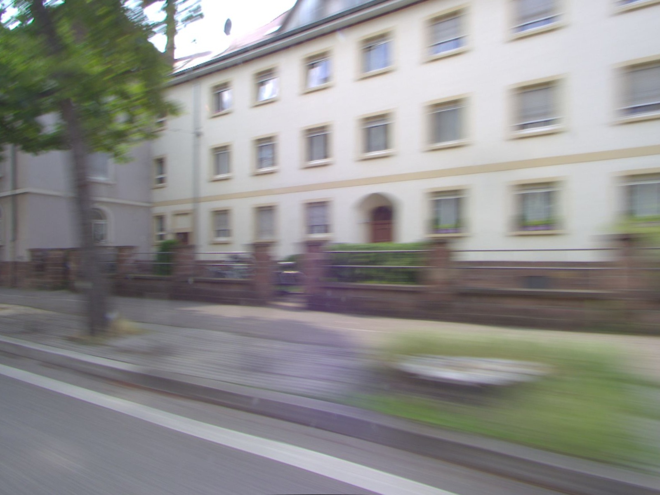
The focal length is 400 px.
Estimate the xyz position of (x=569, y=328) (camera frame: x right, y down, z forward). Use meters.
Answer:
(4.13, 1.34, 7.11)

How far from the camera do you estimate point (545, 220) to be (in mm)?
12979

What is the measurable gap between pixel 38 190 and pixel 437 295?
1756 cm

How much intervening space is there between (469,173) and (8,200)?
64.9 ft

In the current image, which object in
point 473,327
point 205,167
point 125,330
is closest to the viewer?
point 125,330

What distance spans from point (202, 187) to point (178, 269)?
8985mm

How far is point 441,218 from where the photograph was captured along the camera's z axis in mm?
14775

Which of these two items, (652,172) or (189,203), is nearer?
(652,172)

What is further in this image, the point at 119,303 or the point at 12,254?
the point at 12,254

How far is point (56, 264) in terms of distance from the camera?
15973mm

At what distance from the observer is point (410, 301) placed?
8.54 metres

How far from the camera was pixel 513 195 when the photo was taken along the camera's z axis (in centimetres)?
1314

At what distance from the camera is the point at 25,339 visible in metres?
6.94

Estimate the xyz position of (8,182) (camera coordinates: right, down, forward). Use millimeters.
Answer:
(-14683, -2856, 18005)

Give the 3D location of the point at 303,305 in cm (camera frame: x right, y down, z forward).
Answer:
(-64, 136, 979)

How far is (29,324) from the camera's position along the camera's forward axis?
778cm

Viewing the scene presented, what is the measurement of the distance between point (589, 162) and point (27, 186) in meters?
21.2

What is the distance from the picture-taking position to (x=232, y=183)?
63.1 ft

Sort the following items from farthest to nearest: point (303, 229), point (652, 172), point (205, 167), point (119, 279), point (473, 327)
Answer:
point (205, 167) → point (303, 229) → point (119, 279) → point (652, 172) → point (473, 327)

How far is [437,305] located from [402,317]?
781 millimetres

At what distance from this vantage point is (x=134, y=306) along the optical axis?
10.8m

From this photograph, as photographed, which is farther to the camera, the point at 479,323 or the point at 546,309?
the point at 479,323

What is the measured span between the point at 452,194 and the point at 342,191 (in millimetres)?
4235
